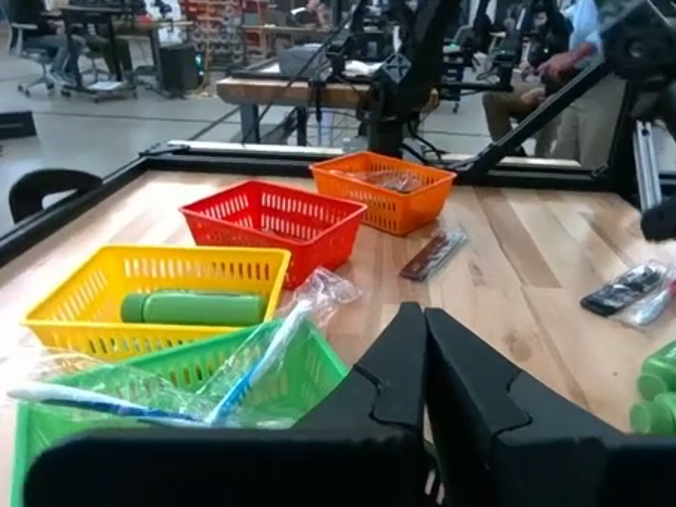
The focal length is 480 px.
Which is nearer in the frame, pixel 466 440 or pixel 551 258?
pixel 466 440

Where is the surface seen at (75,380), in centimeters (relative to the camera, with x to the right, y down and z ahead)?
(-14.3, 7.0, 27.7)

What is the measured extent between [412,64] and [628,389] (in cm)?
47.9

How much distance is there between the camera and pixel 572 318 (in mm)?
441

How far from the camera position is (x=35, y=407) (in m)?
0.266

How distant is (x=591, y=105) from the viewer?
2.695 feet

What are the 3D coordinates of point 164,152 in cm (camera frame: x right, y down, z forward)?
(-30.7, -18.0, 89.3)

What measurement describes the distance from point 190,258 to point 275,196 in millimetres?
183

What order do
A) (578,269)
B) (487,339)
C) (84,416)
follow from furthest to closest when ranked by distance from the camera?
(578,269) → (487,339) → (84,416)

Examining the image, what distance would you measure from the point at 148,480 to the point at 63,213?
0.690 meters

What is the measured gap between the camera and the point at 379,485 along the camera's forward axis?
35 mm

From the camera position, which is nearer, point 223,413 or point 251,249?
point 223,413

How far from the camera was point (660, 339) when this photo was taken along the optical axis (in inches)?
15.98

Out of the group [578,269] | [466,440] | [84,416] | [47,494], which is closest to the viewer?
[47,494]

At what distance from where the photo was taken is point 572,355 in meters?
0.390

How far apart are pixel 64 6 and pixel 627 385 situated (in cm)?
500.1

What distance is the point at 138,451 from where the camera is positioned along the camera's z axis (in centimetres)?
3.5

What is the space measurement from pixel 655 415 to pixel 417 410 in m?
0.320

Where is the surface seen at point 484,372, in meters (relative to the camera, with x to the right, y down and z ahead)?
(0.022, 0.018, 0.072)

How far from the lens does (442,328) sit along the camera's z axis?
90 millimetres

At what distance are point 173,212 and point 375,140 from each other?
309 millimetres

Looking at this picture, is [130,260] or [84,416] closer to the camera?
[84,416]

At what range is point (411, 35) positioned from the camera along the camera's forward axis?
0.635 meters
